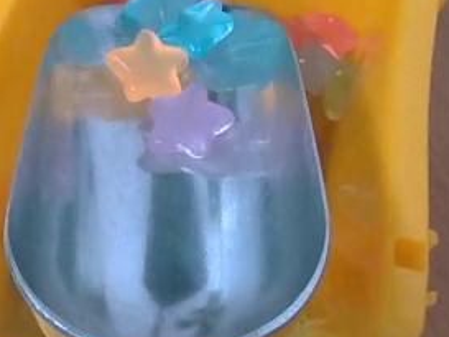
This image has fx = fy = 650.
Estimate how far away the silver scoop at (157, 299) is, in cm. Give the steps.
Real span ≈ 4.6 cm
Edges: (19, 290), (298, 309)
Apparent span = √((298 - 19)² + (309 - 290)²) = 280 px
Distance = focal length · real span / apparent span = 650 · 4.6 / 280 = 10.7 cm
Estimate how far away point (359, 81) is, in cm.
21.1
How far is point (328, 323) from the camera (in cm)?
18.2
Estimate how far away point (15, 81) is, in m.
0.180
